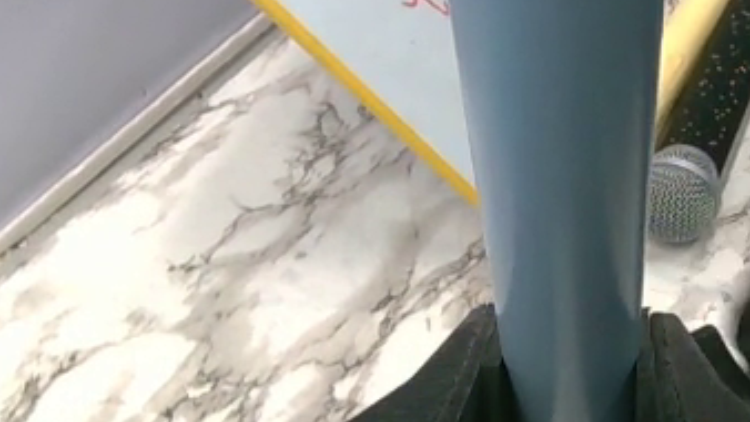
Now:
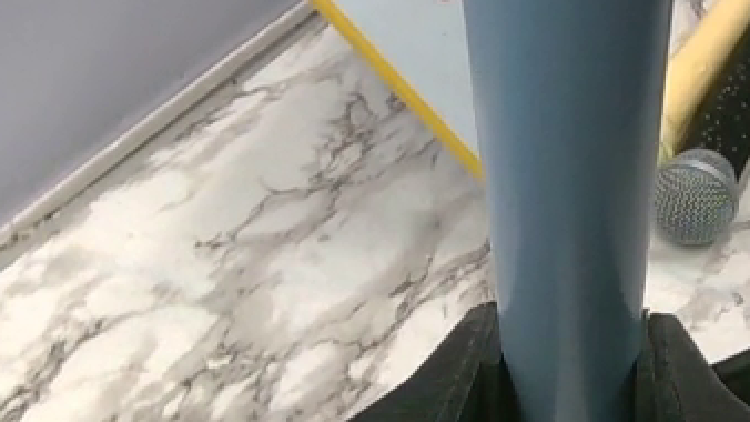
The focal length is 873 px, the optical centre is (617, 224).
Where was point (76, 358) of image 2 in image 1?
[51, 394]
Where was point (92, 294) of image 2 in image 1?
[64, 326]
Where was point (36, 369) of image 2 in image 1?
[10, 408]
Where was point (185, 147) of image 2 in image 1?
[152, 168]
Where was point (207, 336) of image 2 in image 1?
[186, 364]
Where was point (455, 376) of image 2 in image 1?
on the gripper
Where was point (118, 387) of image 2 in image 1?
out of view
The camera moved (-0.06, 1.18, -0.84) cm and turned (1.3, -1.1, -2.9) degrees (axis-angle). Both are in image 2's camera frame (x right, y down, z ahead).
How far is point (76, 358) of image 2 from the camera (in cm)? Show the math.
In image 1: (51, 394)
Lens distortion: too large to triangulate
Estimated depth: about 44.1 cm
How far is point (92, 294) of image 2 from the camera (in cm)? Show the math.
In image 1: (64, 326)
Lens distortion: too large to triangulate
Estimated depth: about 46.7 cm
